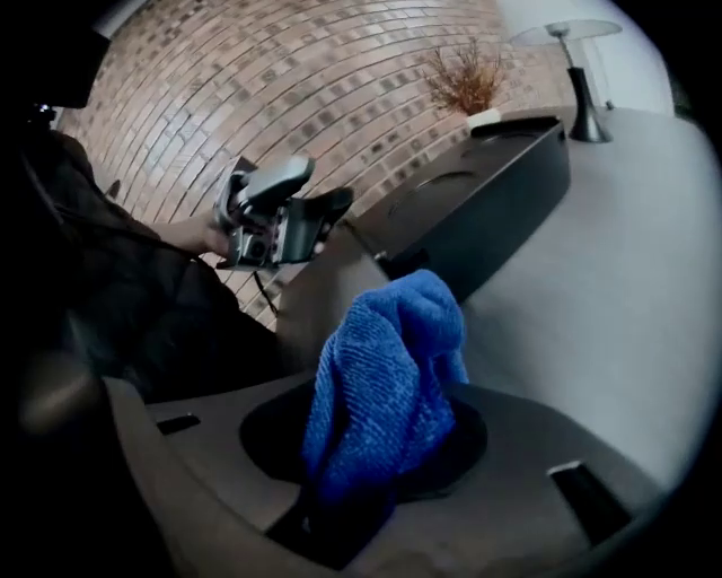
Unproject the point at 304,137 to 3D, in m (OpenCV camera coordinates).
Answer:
(-0.181, -0.465, 0.413)

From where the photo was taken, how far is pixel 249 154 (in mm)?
387

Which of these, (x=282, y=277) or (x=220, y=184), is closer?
(x=220, y=184)

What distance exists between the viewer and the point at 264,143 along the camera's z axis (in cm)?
38.7

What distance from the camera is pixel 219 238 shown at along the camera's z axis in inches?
7.22

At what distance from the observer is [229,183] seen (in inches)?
5.73

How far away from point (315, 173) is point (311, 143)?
0.096 metres

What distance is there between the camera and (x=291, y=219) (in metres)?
0.196

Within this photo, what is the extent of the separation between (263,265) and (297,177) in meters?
0.125

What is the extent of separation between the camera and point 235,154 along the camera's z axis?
370 mm

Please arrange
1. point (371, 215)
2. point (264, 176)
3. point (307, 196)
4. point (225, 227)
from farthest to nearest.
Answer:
1. point (307, 196)
2. point (371, 215)
3. point (225, 227)
4. point (264, 176)

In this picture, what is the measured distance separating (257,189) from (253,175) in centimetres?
2.6

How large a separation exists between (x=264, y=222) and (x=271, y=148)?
43.8cm

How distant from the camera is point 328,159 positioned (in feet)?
1.544

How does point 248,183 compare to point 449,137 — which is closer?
point 248,183

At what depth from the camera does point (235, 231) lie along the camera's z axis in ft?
0.548

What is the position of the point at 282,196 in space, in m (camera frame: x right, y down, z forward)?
(-0.080, -0.090, 0.151)
